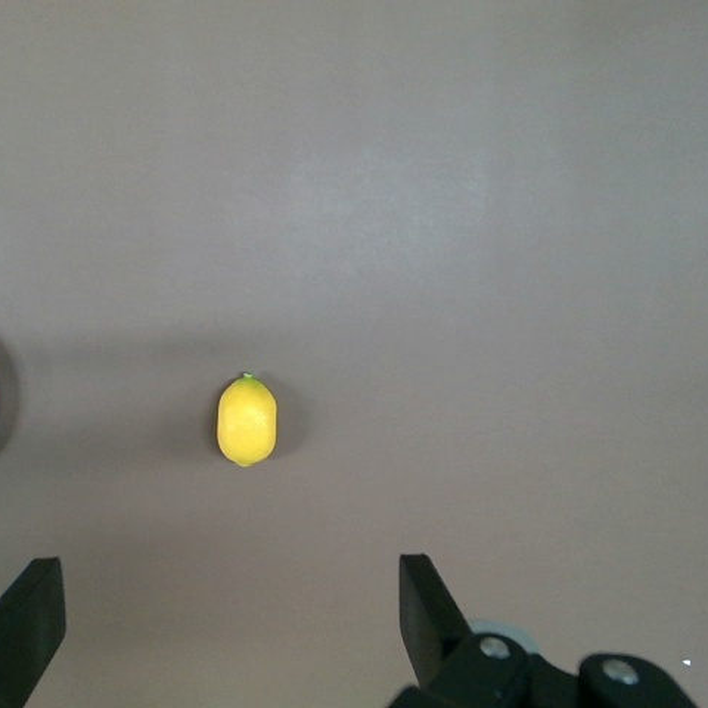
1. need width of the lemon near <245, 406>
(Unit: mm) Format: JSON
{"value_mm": 55}
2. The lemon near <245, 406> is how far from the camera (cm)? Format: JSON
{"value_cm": 55.2}
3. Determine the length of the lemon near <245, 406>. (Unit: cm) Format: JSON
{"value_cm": 9.3}
